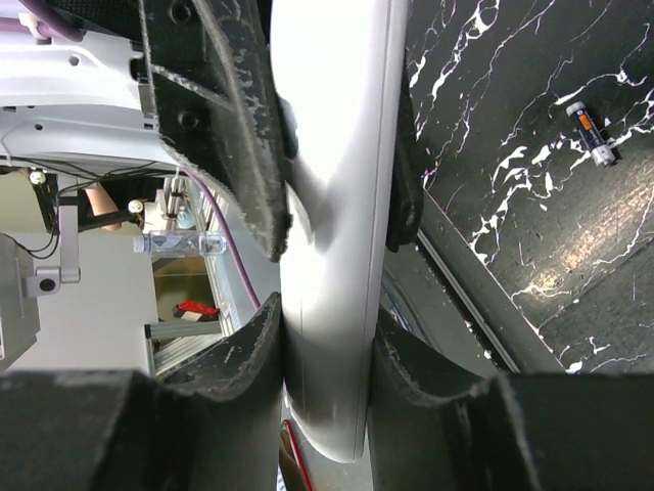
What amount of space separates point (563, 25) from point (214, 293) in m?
0.866

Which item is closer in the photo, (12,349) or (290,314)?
(290,314)

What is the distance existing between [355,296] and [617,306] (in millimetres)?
217

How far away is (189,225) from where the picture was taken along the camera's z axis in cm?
122.1

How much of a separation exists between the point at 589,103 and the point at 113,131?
1.268 ft

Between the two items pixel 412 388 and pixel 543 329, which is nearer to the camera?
pixel 412 388

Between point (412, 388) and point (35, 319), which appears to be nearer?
point (412, 388)

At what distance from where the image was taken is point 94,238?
222.3cm

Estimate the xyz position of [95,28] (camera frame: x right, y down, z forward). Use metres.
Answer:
(-0.125, -0.118, 0.210)

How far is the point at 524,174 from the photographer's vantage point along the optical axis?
0.284 metres

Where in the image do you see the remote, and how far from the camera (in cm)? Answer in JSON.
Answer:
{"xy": [337, 205], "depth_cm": 8.3}

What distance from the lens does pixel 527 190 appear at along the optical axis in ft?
0.926

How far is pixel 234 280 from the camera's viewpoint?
2.733 feet

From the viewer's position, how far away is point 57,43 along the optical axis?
23.6 centimetres

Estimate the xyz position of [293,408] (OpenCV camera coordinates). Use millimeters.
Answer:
(-11, 49, 122)

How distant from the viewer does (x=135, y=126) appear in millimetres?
379

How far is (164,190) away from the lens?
1434mm

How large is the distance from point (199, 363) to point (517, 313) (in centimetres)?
26.6
